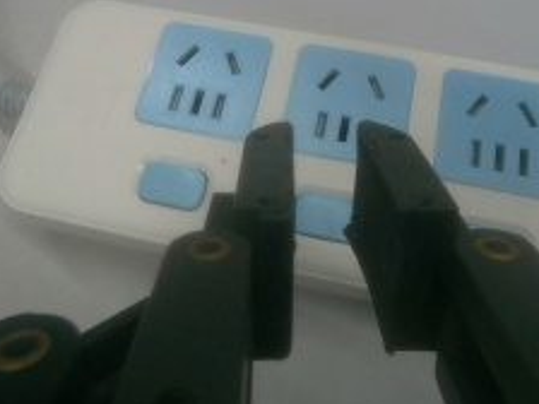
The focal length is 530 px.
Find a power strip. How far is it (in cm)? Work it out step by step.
Position in the image: (164, 80)
Edge pixels: (303, 279), (341, 40)
Size in the image = √((341 - 303)² + (279 - 40)²) = 242 px
Physical size ≈ 6.9 cm
Depth = focal length × physical size / size in the image = 530 × 6.9 / 242 = 15.1 cm
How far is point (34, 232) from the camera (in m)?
0.166
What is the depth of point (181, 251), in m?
0.070
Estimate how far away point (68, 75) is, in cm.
15.4
